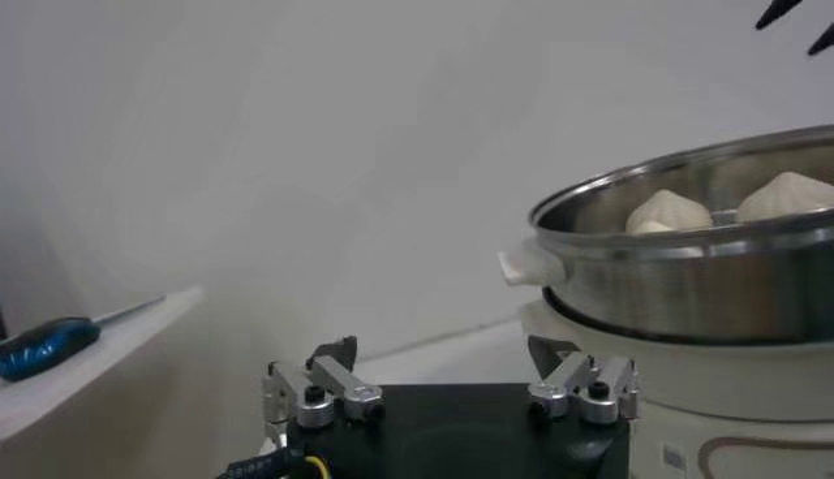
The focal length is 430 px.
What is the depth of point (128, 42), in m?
0.640
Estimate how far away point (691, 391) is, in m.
0.280
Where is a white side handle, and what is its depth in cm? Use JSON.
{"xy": [531, 264], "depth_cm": 34.6}
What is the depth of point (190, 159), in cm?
67.2
